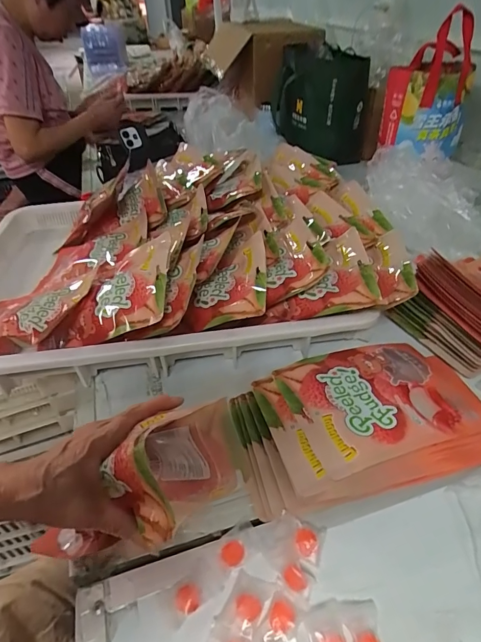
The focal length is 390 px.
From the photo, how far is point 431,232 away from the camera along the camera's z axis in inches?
28.63

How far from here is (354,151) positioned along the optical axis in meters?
1.109

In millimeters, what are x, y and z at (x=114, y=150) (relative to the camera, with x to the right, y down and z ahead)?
(-344, -466, 1057)

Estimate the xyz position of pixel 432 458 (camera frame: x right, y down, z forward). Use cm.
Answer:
(20.0, 14.3, 40.1)

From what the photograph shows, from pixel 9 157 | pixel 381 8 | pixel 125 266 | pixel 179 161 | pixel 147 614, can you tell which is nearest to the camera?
pixel 147 614

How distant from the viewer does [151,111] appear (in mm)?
1513

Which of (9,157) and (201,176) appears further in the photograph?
(9,157)

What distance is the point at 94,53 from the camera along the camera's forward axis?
6.764ft

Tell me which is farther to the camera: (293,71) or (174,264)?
(293,71)

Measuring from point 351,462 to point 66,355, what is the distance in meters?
0.356

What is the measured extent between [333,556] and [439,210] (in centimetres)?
61.1

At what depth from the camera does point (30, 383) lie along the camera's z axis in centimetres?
63.1

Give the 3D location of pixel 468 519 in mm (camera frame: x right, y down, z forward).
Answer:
(226, 196, 381)

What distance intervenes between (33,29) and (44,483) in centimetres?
145.7

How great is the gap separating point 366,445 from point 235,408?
0.164 metres

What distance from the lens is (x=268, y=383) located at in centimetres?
48.5

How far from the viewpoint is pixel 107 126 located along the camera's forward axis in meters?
1.397

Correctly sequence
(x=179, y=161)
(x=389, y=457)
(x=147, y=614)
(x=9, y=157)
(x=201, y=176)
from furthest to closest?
(x=9, y=157) → (x=179, y=161) → (x=201, y=176) → (x=389, y=457) → (x=147, y=614)

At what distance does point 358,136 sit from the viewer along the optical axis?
3.523ft

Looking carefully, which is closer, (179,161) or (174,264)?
(174,264)

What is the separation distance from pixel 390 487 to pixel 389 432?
0.183 ft

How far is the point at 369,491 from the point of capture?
1.314 feet

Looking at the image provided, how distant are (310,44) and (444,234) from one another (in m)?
0.769
